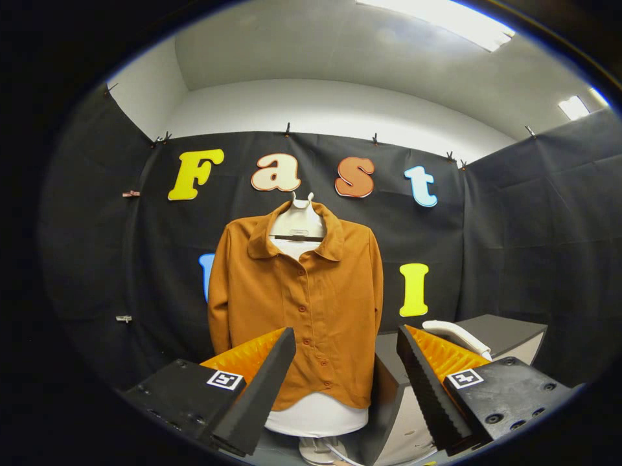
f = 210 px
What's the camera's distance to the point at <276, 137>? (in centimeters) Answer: 101.8 centimeters
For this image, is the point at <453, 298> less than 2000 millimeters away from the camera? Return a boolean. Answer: True
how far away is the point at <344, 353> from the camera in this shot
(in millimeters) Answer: 415 millimeters
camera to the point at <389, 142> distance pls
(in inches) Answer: 44.0 inches
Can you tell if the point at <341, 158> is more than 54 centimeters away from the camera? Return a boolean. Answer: True
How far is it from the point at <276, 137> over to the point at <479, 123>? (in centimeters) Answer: 195.3 centimeters
